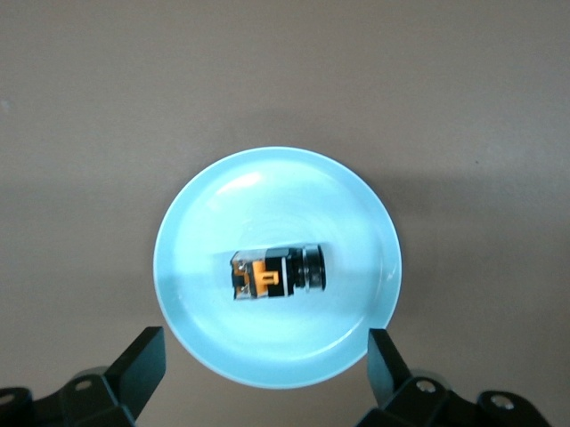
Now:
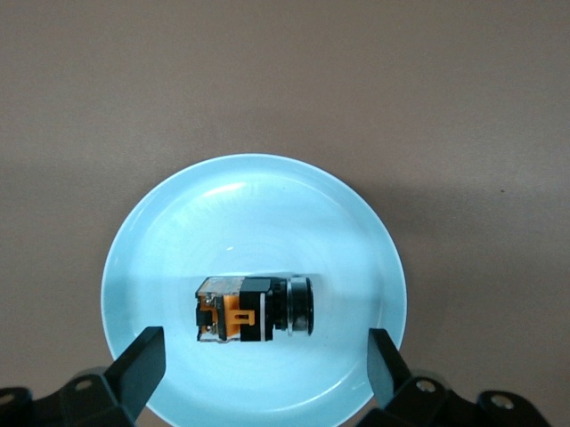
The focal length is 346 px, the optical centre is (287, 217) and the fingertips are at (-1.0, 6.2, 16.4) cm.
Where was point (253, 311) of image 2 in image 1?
[277, 272]
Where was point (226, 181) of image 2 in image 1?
[246, 172]
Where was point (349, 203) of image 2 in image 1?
[350, 183]
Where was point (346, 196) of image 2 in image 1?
[346, 177]
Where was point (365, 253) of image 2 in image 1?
[366, 225]
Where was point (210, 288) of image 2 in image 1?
[241, 258]
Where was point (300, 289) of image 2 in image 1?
[313, 254]
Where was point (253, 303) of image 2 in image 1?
[276, 266]
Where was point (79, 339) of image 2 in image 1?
[137, 310]
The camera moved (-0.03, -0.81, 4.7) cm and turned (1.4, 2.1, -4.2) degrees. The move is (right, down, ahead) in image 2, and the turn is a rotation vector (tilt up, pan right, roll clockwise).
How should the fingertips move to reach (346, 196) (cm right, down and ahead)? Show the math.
Match in image 1: (346, 177)
Lens distortion: small
Without the rotation = (346, 177) rotated by (-1.4, -2.1, 4.2) degrees = (335, 190)
Disparity in x = 335 - 346 = -11 px
Pixels from centre = 335 - 287 = 48 px
Depth = (focal length * move right - pixels from centre * move ahead) / disparity = (346 * (-0.03) - 48 * 4.7) / (-11) = (-10.38 - 225.6) / (-11) = -235.98 / (-11) = 21.5 cm
Right of the camera = (x - centre x) * depth / focal length = (346 - 287) * 21.5 / 346 = 3.7 cm
Down from the camera = (y - centre y) * depth / focal length = (196 - 217) * 21.5 / 346 = -1.3 cm
From the fingertips = (right, down, depth) - fingertips = (3.7, -1.3, 21.5) - (-1.0, 6.2, 16.4) = (4.7, -7.5, 5.1) cm
Between the fingers? no
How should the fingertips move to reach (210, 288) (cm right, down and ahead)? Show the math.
Match in image 1: (241, 258)
Lens distortion: small
Without the rotation = (241, 258) rotated by (-1.4, -2.1, 4.2) degrees = (225, 263)
Disparity in y = 263 - 288 = -25 px
Pixels from centre = 263 - 217 = 46 px
Depth = (focal length * move down - pixels from centre * move ahead) / disparity = (346 * (-0.81) - 46 * 4.7) / (-25) = (-280.26 - 216.2) / (-25) = -496.46 / (-25) = 19.9 cm
Right of the camera = (x - centre x) * depth / focal length = (210 - 287) * 19.9 / 346 = -4.4 cm
Down from the camera = (y - centre y) * depth / focal length = (288 - 217) * 19.9 / 346 = 4.1 cm
From the fingertips = (right, down, depth) - fingertips = (-4.4, 4.1, 19.9) - (-1.0, 6.2, 16.4) = (-3.4, -2.1, 3.5) cm
Between the fingers? no
